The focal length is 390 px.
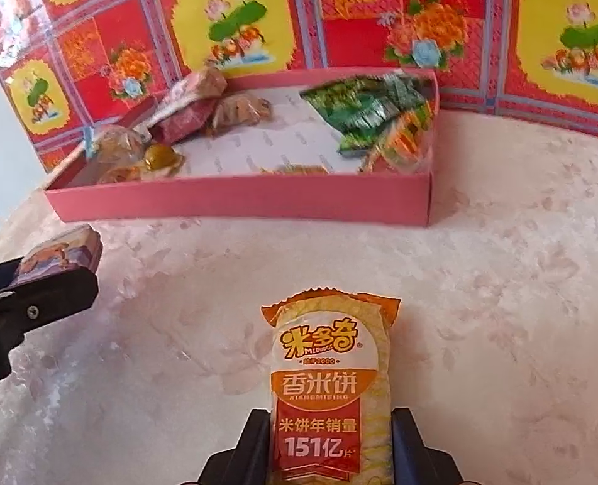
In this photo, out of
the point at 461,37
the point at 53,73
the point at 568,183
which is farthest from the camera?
the point at 53,73

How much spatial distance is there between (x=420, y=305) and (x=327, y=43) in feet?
0.803

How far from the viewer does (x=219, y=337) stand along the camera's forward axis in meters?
0.162

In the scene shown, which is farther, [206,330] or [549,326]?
[206,330]

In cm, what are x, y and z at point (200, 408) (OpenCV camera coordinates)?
(-4.0, 6.4, 13.8)

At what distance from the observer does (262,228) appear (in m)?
0.212

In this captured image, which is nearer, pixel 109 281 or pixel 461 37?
pixel 109 281

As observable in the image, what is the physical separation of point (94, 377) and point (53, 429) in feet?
0.113

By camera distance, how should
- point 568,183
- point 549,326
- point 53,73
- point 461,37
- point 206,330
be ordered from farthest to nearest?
point 53,73 → point 461,37 → point 568,183 → point 206,330 → point 549,326

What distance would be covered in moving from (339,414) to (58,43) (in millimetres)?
470

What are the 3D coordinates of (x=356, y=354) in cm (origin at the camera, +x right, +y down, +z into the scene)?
(1.8, 3.4, 11.5)

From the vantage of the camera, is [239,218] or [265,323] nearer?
[265,323]

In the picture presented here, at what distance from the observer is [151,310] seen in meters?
0.183

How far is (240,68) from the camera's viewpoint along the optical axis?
33.5cm

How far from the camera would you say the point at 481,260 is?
6.65 inches

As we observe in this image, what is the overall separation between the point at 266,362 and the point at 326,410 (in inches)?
2.00

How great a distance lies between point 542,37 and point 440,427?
291 millimetres

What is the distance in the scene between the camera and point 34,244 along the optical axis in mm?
266

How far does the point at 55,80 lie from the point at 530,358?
524mm

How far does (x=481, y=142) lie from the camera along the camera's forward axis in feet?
0.816

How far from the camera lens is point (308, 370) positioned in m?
0.113

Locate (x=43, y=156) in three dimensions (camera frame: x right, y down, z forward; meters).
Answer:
(-0.376, -0.146, 0.473)

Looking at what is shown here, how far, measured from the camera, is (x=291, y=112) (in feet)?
1.051
